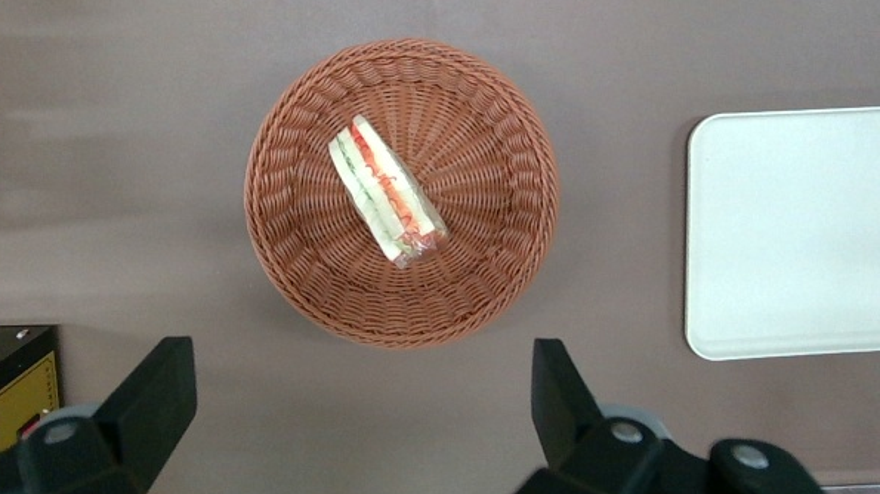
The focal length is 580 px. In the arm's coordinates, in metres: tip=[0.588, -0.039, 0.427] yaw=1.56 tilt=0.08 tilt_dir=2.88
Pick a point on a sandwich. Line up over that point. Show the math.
Sandwich: pixel (385, 187)
Going straight down, the gripper lands at: (386, 191)
Gap right in the picture ≈ -0.001 m
Gap up in the picture ≈ 0.004 m
Picture right, in the arm's axes = (cos(yaw), sin(yaw)) = (cos(1.56), sin(1.56)) = (0.011, 1.000)
Picture up, in the arm's axes = (-sin(yaw), cos(yaw)) = (-1.000, 0.011)
Move = gap right * picture right + gap up * picture up = -0.001 * (0.011, 1.000) + 0.004 * (-1.000, 0.011) = (-0.004, -0.001) m
New position = tip + move = (0.588, -0.039) + (-0.004, -0.001) = (0.584, -0.040) m
Distance to move = sqrt((-0.004)^2 + (-0.001)^2) = 0.004 m
Lined up before moving (within 0.02 m)? 0.004 < 0.02, so yes
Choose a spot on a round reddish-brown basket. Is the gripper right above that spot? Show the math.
Round reddish-brown basket: pixel (289, 243)
Going straight down, the gripper lands at: (386, 191)
Gap right in the picture ≈ -0.098 m
Gap up in the picture ≈ -0.059 m
Picture right, in the arm's axes = (cos(yaw), sin(yaw)) = (cos(1.56), sin(1.56)) = (0.011, 1.000)
Picture up, in the arm's axes = (-sin(yaw), cos(yaw)) = (-1.000, 0.011)
Move = gap right * picture right + gap up * picture up = -0.098 * (0.011, 1.000) + (-0.059) * (-1.000, 0.011) = (0.058, -0.099) m
New position = tip + move = (0.588, -0.039) + (0.058, -0.099) = (0.646, -0.138) m
Distance to move = sqrt(0.058^2 + (-0.099)^2) = 0.115 m
Lined up (within 0.02 m)? 0.115 >= 0.02, so no
